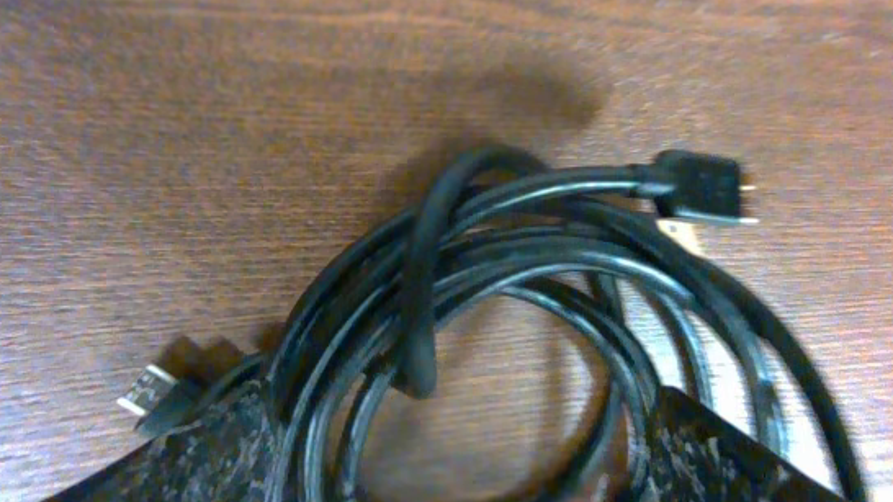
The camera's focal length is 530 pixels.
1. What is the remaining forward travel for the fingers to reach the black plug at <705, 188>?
4 cm
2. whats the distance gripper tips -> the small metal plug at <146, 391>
8 cm
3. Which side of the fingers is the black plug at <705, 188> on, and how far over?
5 cm right
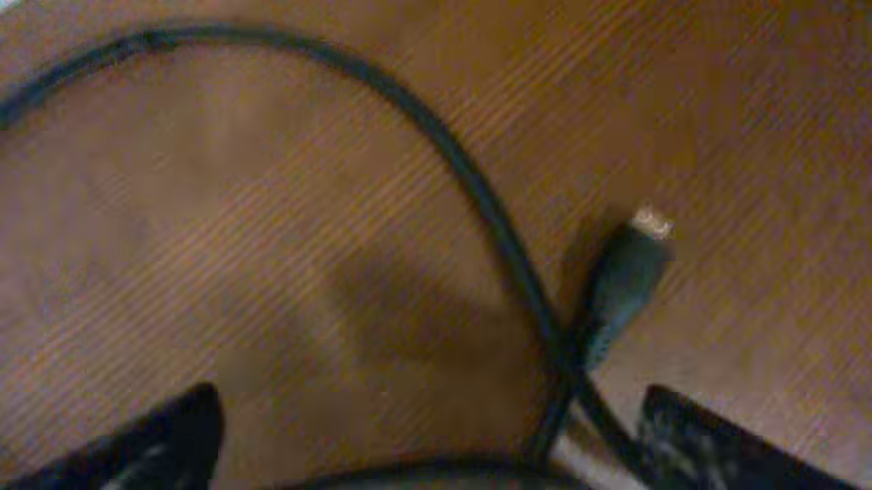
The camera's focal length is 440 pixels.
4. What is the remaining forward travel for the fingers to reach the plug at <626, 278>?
4 cm
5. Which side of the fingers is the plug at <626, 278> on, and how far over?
5 cm right
